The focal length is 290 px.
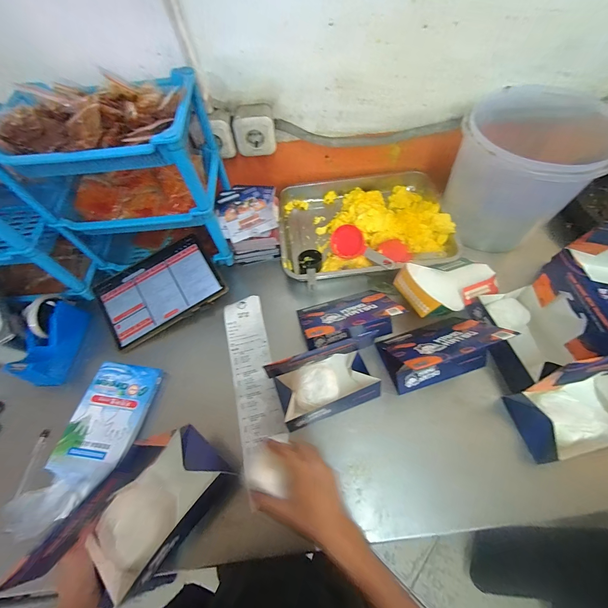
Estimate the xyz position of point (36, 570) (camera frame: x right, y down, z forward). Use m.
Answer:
(-0.278, 0.277, 0.302)

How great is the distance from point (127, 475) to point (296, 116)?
0.69 metres

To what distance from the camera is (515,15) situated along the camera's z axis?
1.630 ft

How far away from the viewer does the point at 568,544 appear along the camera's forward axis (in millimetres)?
1042

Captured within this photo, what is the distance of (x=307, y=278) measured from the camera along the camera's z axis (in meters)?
0.61

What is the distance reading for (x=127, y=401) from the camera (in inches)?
20.55

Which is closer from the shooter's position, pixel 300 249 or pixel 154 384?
pixel 154 384

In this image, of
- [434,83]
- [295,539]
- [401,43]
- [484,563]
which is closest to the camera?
[295,539]

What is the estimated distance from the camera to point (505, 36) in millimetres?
521

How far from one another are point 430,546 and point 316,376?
1040 millimetres

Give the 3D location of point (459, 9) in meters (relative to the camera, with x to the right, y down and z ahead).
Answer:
(0.262, -0.497, 0.492)

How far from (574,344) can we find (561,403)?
0.10m

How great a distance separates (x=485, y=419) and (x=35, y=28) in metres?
1.07

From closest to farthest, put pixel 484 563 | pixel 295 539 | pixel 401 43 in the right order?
1. pixel 295 539
2. pixel 401 43
3. pixel 484 563

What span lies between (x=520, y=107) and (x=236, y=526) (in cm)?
94.0

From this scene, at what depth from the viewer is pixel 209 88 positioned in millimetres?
565

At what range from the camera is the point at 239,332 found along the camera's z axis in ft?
1.99

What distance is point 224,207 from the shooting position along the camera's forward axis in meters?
0.67

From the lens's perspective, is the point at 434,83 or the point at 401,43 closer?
the point at 401,43

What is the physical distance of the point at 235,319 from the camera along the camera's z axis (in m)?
0.61

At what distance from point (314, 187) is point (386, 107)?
0.776 ft

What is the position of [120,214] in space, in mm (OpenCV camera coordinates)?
(-360, -177, 572)

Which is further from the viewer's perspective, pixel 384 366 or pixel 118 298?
pixel 118 298
